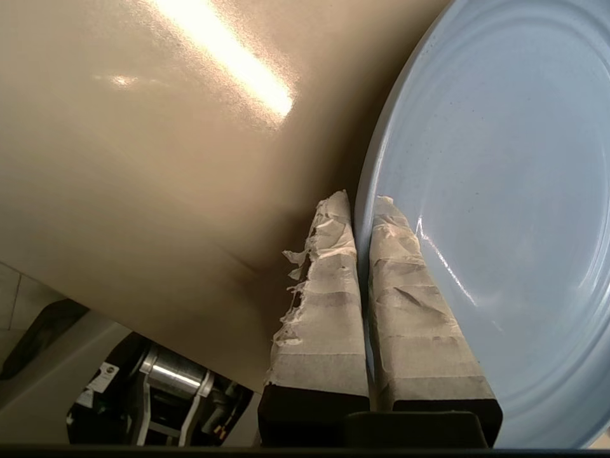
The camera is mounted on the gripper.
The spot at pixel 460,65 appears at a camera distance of 143 mm.
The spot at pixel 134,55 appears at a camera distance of 112 mm.
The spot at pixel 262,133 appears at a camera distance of 131 mm.
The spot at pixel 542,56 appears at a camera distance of 155 mm.
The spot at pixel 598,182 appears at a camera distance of 183 mm.
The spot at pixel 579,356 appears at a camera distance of 189 mm.
